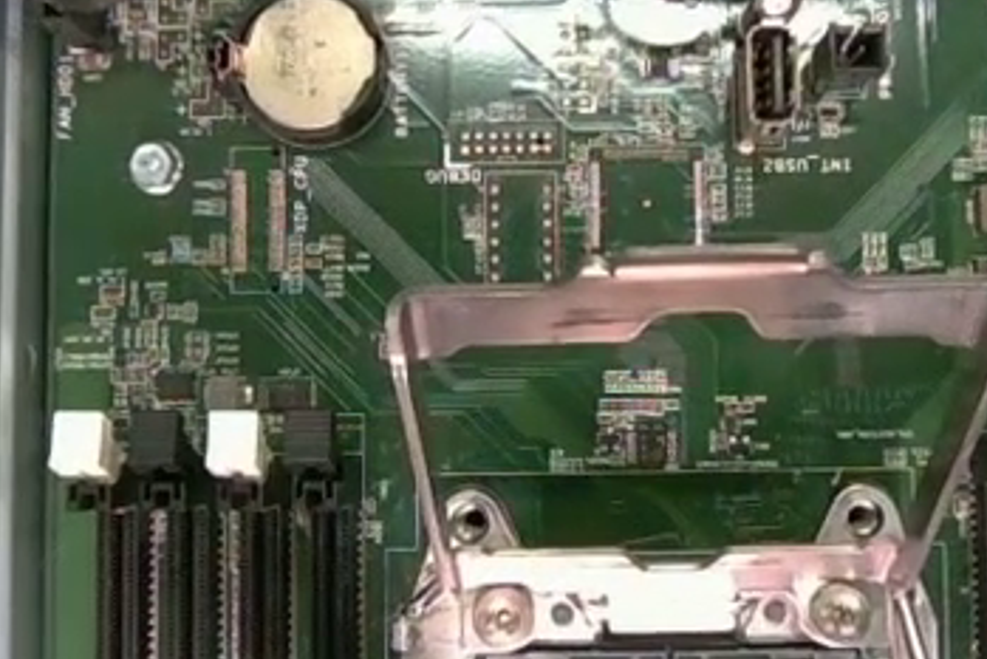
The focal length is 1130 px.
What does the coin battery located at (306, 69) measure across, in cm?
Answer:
approximately 2.2 centimeters
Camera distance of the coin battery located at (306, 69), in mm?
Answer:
approximately 159 millimeters
